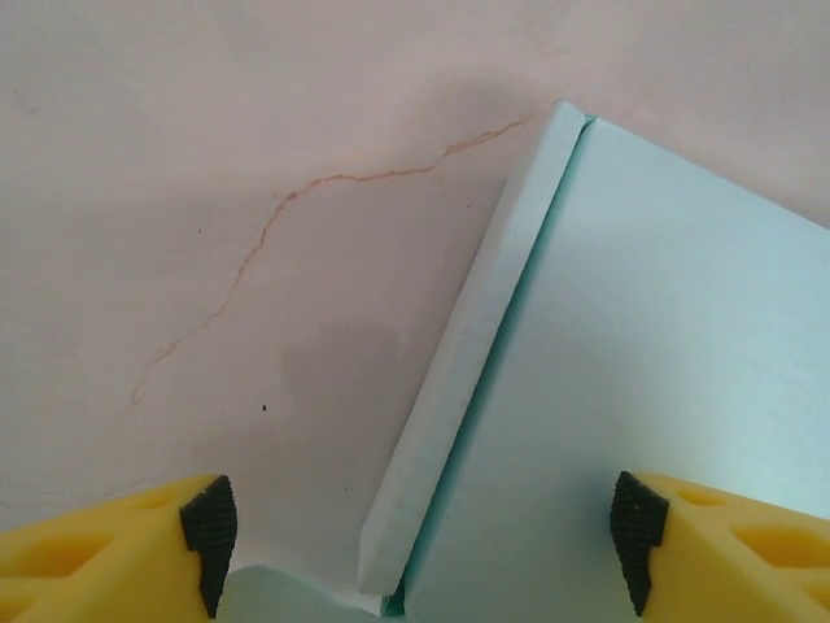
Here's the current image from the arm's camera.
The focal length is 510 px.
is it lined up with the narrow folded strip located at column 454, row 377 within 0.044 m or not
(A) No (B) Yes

B

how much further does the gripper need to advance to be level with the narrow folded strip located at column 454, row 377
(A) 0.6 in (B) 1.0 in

A

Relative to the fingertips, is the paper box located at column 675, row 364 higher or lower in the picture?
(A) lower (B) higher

B

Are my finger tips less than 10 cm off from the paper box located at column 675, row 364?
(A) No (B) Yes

B

